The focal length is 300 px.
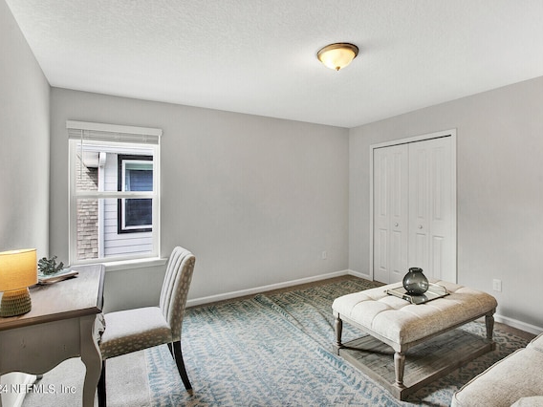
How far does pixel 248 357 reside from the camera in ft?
8.17

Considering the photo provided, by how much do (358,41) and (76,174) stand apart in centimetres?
300

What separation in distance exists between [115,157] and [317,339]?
293cm

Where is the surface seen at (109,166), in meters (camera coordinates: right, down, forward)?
(-1.83, -0.42, 3.39)

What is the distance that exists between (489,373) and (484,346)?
1.17 m

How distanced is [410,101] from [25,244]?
3966mm

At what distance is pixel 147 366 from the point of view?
94.9 inches

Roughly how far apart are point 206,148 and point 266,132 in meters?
0.92

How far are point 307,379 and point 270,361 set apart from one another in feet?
1.22

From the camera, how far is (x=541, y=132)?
8.98 ft

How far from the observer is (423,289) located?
2.42 m

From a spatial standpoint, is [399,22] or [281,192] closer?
[399,22]

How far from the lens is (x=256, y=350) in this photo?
2.61 meters

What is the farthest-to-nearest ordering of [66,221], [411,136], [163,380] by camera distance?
[411,136], [66,221], [163,380]

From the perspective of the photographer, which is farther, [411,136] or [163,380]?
[411,136]

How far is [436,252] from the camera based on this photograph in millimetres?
3657

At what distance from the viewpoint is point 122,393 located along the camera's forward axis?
2.10m

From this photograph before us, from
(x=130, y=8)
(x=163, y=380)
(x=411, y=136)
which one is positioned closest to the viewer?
(x=130, y=8)

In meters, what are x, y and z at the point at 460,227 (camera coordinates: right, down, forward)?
(2.20, 0.28, 3.39)

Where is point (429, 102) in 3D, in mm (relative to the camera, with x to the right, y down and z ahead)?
(1915, -1219, 3528)

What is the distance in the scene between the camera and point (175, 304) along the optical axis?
6.76 feet

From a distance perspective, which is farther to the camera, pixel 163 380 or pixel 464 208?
pixel 464 208

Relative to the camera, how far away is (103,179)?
132 inches
